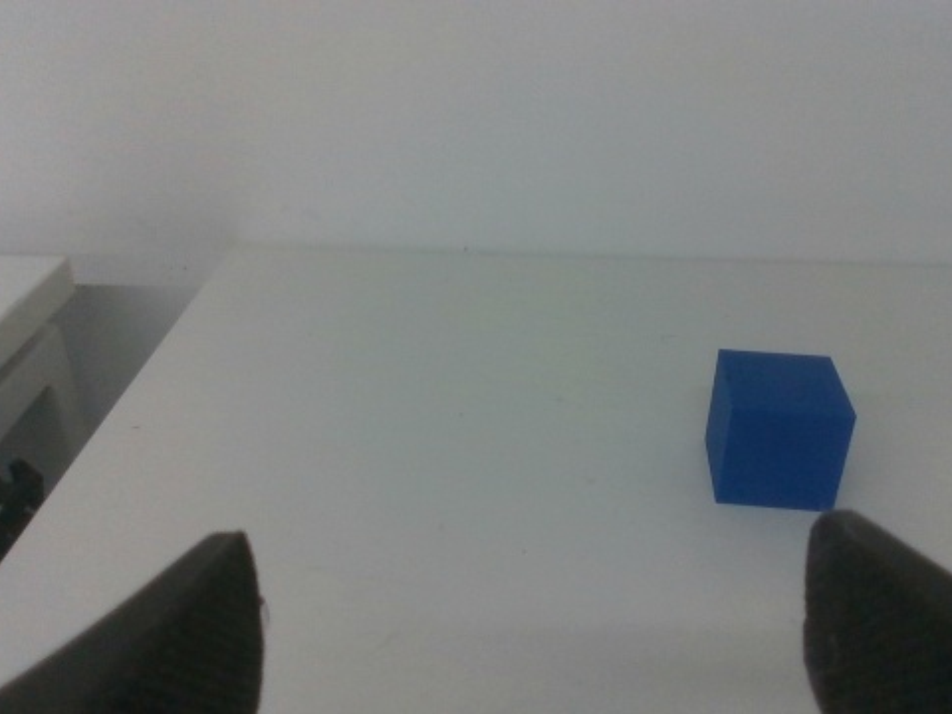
end effector approach distance the blue cube: 0.23 m
